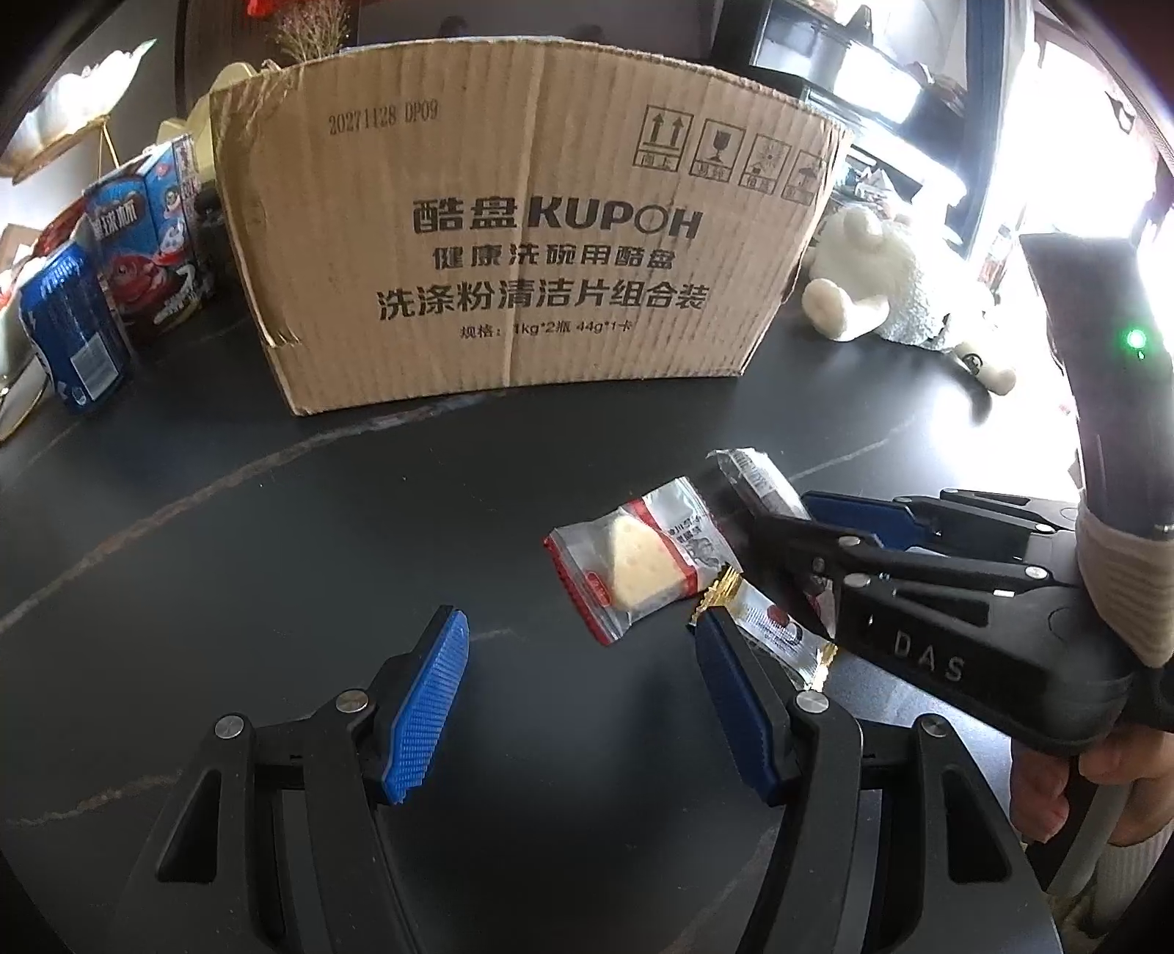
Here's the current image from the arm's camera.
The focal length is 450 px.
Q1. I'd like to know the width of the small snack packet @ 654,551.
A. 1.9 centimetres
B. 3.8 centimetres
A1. B. 3.8 centimetres

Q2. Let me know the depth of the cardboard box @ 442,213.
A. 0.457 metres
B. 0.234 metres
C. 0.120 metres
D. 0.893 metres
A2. C. 0.120 metres

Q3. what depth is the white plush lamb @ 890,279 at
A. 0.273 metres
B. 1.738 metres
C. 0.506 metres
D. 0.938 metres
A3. A. 0.273 metres

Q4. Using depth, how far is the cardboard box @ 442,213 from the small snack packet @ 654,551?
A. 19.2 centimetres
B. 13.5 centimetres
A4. B. 13.5 centimetres

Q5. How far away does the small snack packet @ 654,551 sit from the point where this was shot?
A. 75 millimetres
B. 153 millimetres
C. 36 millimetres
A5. B. 153 millimetres

